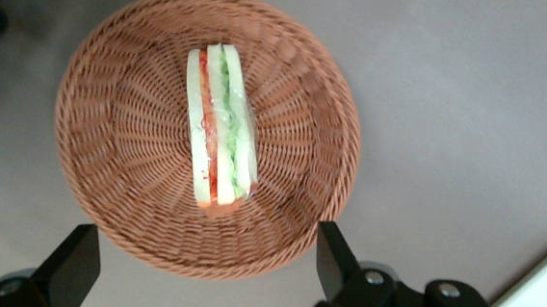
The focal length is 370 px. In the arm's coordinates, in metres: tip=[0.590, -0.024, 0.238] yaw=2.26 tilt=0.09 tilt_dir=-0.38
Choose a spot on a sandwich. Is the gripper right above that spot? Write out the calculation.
Sandwich: at (221, 125)
Spot straight below the gripper: (262, 109)
Error right in the image ≈ -0.032 m
Error up in the image ≈ -0.001 m
Image right, in the arm's axes = (cos(yaw), sin(yaw)) = (cos(2.26), sin(2.26)) = (-0.636, 0.772)
Image up, in the arm's axes = (-sin(yaw), cos(yaw)) = (-0.772, -0.636)
Move = error right × image right + error up × image up = -0.032 × (-0.636, 0.772) + (-0.001) × (-0.772, -0.636) = (0.021, -0.024) m
Target = tip + move = (0.590, -0.024) + (0.021, -0.024) = (0.611, -0.048) m
Length of the move = √(0.021² + (-0.024)²) = 0.032 m
Lined up (within 0.02 m)? 0.032 ≥ 0.02, so no
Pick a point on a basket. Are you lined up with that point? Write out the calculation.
Basket: at (132, 156)
Spot straight below the gripper: (262, 109)
Error right in the image ≈ -0.143 m
Error up in the image ≈ -0.054 m
Image right, in the arm's axes = (cos(yaw), sin(yaw)) = (cos(2.26), sin(2.26)) = (-0.636, 0.772)
Image up, in the arm's axes = (-sin(yaw), cos(yaw)) = (-0.772, -0.636)
Move = error right × image right + error up × image up = -0.143 × (-0.636, 0.772) + (-0.054) × (-0.772, -0.636) = (0.133, -0.076) m
Target = tip + move = (0.590, -0.024) + (0.133, -0.076) = (0.723, -0.100) m
Length of the move = √(0.133² + (-0.076)²) = 0.153 m
Lined up (within 0.02 m)? 0.153 ≥ 0.02, so no
